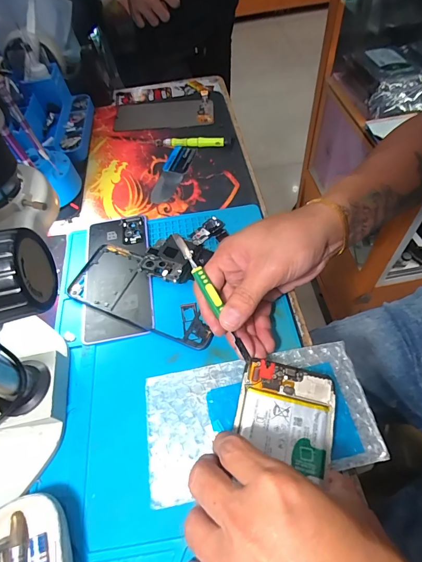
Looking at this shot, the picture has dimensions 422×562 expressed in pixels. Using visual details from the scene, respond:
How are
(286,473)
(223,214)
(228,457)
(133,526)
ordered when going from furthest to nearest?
(223,214), (133,526), (228,457), (286,473)

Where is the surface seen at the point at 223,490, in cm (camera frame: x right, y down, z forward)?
(0.7, 11.2, 18.7)

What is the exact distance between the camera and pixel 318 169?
0.948m

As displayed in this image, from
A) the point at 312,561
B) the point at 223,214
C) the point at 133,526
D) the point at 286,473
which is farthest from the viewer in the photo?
the point at 223,214

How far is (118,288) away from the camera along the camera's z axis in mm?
358

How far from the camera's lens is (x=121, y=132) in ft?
1.674

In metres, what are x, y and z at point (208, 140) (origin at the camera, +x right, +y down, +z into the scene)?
(-0.003, -0.198, 0.469)

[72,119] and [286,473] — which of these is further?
[72,119]

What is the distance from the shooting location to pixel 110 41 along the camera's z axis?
653 millimetres

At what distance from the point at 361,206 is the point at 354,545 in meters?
0.245

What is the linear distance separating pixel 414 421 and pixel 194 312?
0.342m

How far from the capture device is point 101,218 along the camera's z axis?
0.420 m

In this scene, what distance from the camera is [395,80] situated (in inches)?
25.60

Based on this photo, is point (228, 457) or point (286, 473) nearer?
point (286, 473)

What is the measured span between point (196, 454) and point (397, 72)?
78.4 centimetres

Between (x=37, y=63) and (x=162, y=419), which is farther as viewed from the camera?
(x=37, y=63)

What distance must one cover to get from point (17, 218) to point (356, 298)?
739mm

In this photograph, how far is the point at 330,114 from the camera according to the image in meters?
0.829

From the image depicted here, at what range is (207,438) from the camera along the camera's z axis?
0.269 m

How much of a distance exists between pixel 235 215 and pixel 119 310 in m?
0.173

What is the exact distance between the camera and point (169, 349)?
1.046ft

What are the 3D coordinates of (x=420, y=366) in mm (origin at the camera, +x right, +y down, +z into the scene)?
(264, 107, 429)

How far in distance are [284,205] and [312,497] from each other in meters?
1.370
